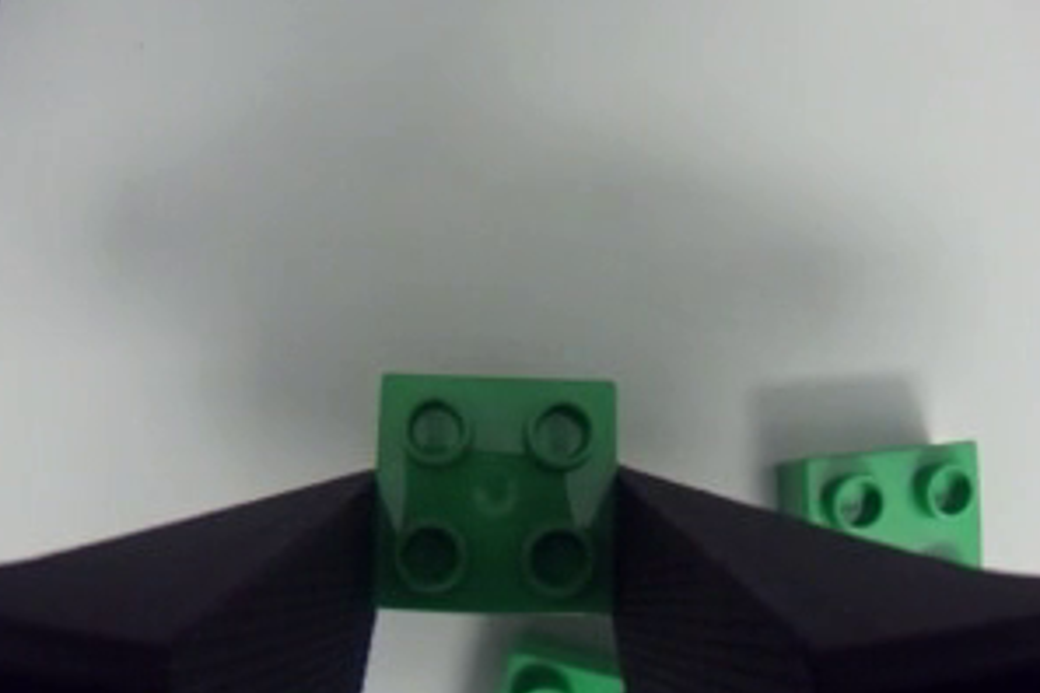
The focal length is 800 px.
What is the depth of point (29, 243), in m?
0.161
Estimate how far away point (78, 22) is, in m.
0.175
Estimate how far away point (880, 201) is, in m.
0.143
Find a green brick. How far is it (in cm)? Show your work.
Pixel: (495, 481)
Edges: (491, 614), (499, 376)
Size in pixels = √((499 − 491)² + (614 − 376)²) = 238 px
Physical size ≈ 3.3 cm
Depth = focal length × physical size / size in pixels = 800 × 3.3 / 238 = 11.1 cm
